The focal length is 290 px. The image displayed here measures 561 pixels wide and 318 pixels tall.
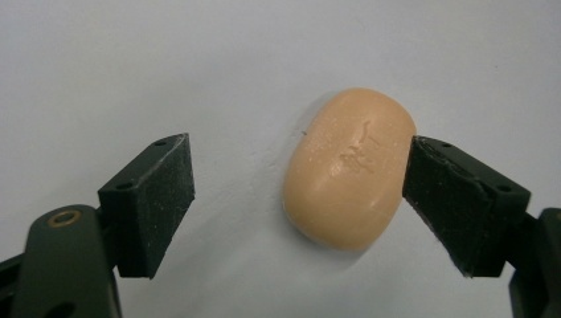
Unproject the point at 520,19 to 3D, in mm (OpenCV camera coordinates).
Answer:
(203, -119, 242)

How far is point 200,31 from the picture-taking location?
18.9 centimetres

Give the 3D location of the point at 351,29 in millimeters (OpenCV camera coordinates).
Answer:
(52, -95, 211)

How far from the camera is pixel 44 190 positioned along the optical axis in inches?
5.37

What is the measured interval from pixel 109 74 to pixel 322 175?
0.136 metres

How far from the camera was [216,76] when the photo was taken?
0.580 feet

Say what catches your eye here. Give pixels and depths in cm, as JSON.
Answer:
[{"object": "soap", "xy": [347, 179], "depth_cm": 13.2}]

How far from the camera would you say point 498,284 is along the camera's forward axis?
150mm

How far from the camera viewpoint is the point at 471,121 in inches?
7.59

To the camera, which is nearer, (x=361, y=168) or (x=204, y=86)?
(x=361, y=168)

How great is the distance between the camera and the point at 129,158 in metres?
0.148

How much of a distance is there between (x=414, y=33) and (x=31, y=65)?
10.00 inches

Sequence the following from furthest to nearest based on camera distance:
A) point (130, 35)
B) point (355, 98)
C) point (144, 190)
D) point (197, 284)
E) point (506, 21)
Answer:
1. point (506, 21)
2. point (130, 35)
3. point (355, 98)
4. point (197, 284)
5. point (144, 190)

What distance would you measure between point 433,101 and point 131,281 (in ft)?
0.675

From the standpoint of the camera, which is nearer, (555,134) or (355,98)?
(355,98)

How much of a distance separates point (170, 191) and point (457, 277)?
149 mm

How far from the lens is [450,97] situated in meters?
0.198

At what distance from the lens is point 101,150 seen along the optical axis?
148 millimetres
